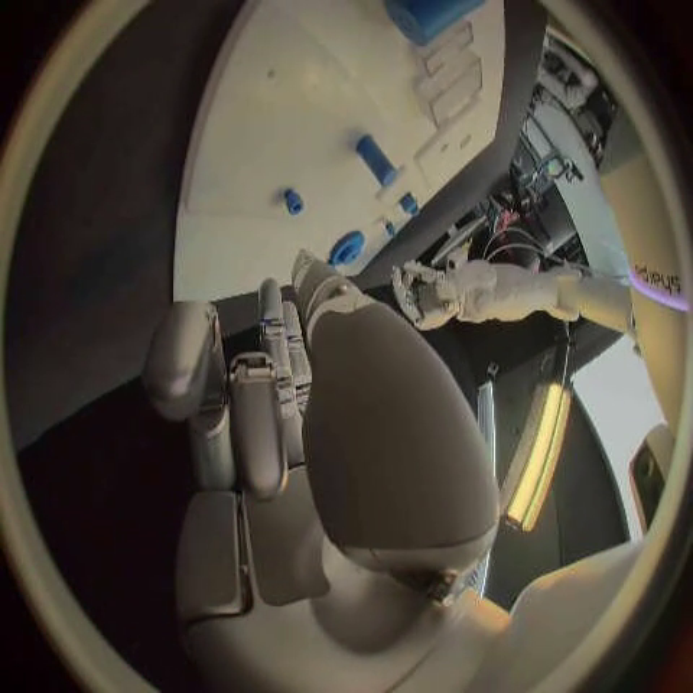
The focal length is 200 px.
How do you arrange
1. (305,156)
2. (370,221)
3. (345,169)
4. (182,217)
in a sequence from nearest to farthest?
(182,217), (305,156), (345,169), (370,221)

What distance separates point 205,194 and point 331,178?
0.370 feet

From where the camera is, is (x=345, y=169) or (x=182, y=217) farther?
(x=345, y=169)

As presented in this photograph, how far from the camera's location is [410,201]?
0.248 metres

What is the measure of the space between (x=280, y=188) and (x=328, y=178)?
0.159ft

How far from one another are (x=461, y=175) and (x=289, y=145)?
380mm

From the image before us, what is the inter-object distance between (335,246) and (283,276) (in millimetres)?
86

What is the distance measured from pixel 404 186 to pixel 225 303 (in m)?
0.282

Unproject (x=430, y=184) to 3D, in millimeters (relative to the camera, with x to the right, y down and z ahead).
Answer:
(153, -222, 267)

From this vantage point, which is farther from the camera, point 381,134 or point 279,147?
point 381,134

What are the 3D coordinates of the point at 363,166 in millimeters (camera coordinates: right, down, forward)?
(22, -148, 167)

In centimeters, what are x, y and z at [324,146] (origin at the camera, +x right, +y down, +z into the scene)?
(-1.4, -12.7, 12.3)

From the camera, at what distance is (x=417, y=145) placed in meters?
0.174

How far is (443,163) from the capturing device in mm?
226

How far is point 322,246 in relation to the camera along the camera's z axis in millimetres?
263

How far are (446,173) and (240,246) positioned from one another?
34.3 cm

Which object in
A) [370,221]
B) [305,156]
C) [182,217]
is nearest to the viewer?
[182,217]

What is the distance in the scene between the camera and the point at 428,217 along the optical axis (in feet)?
1.364

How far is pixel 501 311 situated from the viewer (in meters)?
0.317

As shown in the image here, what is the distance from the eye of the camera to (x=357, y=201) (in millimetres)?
216

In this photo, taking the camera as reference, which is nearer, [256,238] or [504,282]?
[256,238]

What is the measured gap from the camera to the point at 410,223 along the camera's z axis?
0.387m

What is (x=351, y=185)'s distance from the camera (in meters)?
0.184
